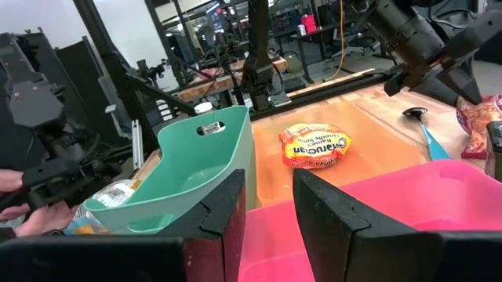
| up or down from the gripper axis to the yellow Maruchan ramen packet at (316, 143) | Down. |
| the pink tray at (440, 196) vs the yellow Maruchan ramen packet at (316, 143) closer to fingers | The pink tray. |
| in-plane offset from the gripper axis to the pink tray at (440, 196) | 18.8 cm to the right, then 9.1 cm down. |
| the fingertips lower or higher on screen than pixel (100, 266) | Higher. |
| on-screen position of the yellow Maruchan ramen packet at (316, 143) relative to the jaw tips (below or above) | Above. |
